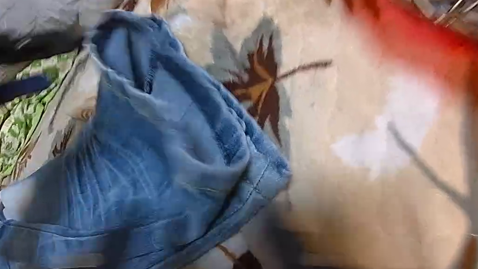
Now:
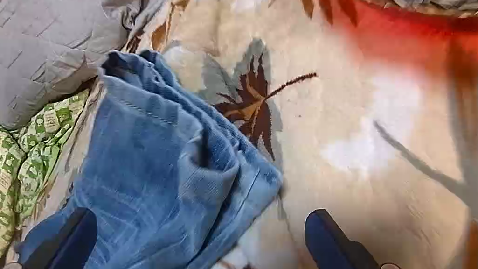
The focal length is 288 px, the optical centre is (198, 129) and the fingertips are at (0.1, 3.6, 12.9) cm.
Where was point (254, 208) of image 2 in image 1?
[263, 198]
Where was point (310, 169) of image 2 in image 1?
[320, 162]
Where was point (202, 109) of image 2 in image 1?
[210, 85]
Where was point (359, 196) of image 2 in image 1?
[367, 196]
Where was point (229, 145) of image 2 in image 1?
[241, 132]
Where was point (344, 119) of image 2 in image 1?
[358, 115]
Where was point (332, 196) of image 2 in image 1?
[341, 193]
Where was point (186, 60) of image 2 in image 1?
[194, 31]
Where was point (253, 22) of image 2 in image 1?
out of view
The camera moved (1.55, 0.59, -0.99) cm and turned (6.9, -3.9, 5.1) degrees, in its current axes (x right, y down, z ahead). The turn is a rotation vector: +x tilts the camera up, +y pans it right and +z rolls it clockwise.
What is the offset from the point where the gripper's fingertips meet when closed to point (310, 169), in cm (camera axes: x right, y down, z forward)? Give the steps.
In image 1: (320, 162)
Lens distortion: small
Without the rotation = (320, 162) rotated by (-6.9, 3.9, -5.1) degrees = (351, 187)
Shift in x = 351 - 310 = 41 px
Pixels from centre = 351 - 198 = 153 px
Depth = (focal length * move right - pixels from centre * move ahead) / shift = (288 * 1.55 - 153 * (-0.99)) / 41 = (446.4 - (-151.47)) / 41 = 597.87 / 41 = 14.6 cm
Right of the camera ~ 6.1 cm
Down from the camera ~ 2.2 cm
From the fingertips = (right, down, depth) - fingertips = (6.1, 2.2, 14.6) - (0.1, 3.6, 12.9) = (6.0, -1.4, 1.7) cm
Between the fingers? no
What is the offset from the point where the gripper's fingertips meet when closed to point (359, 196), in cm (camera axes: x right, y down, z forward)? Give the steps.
In image 1: (367, 196)
Lens distortion: too large to triangulate
Depth ~ 11.5 cm
Right of the camera ~ 7.4 cm
Down from the camera ~ 3.1 cm
From the fingertips = (right, down, depth) - fingertips = (7.4, 3.1, 11.5) - (0.1, 3.6, 12.9) = (7.3, -0.5, -1.4) cm
Between the fingers? no
